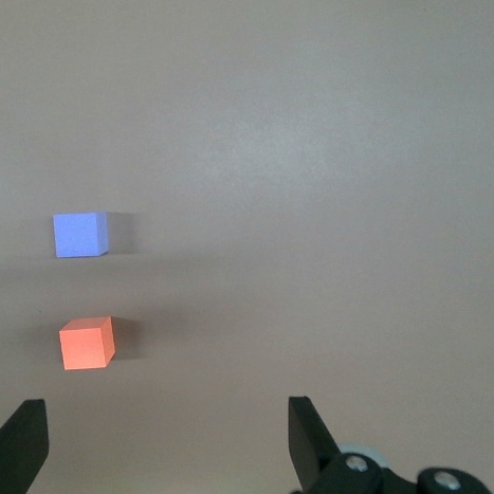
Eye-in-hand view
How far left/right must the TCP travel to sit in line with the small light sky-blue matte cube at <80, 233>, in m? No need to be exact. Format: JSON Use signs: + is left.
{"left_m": 0.14}
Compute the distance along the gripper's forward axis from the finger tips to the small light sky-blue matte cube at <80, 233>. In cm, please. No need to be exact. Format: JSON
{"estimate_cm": 41}
